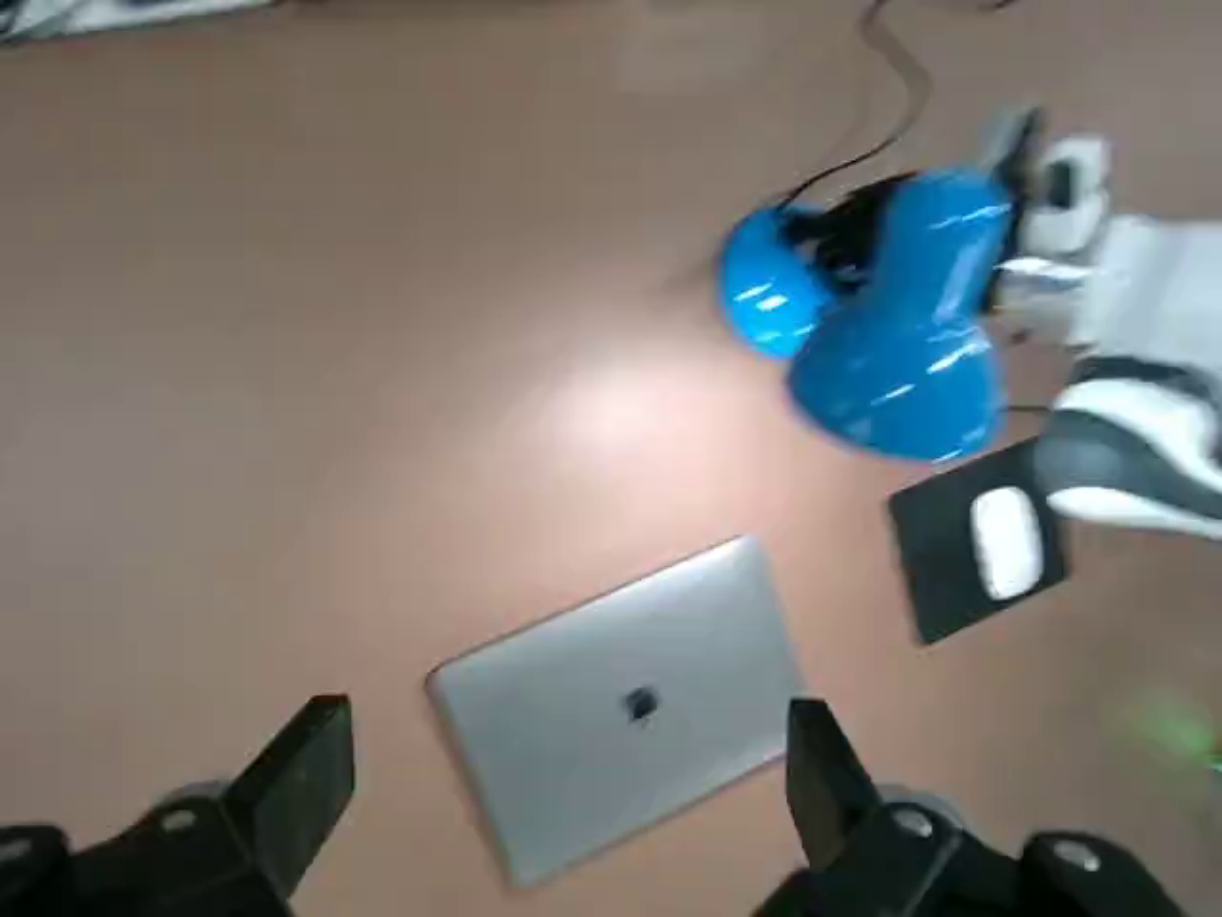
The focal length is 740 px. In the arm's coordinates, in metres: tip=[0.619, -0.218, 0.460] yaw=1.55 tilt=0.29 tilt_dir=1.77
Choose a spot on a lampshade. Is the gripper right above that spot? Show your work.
Lampshade: at (898, 373)
Where the gripper would land: (452, 498)
Offset right in the image ~ 0.187 m
Offset up in the image ~ 0.083 m
Image right, in the arm's axes = (cos(yaw), sin(yaw)) = (cos(1.55), sin(1.55)) = (0.021, 1.000)
Image up, in the arm's axes = (-sin(yaw), cos(yaw)) = (-1.000, 0.021)
Move = offset right * image right + offset up * image up = 0.187 * (0.021, 1.000) + 0.083 * (-1.000, 0.021) = (-0.079, 0.189) m
Target = tip + move = (0.619, -0.218) + (-0.079, 0.189) = (0.540, -0.029) m
Distance to move = sqrt((-0.079)**2 + 0.189**2) = 0.205 m
Lined up (within 0.02 m)? 0.205 >= 0.02, so no
